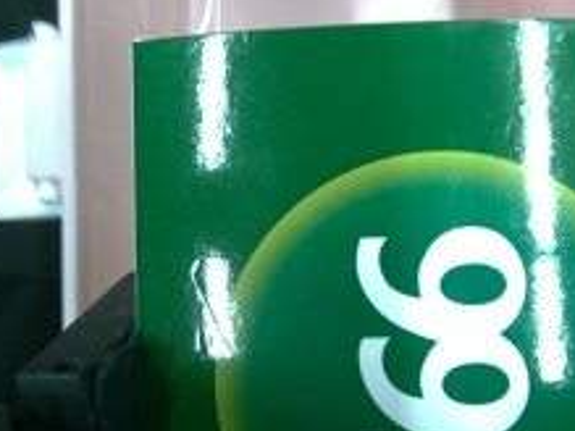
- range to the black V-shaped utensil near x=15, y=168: Not visible
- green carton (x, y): x=431, y=306
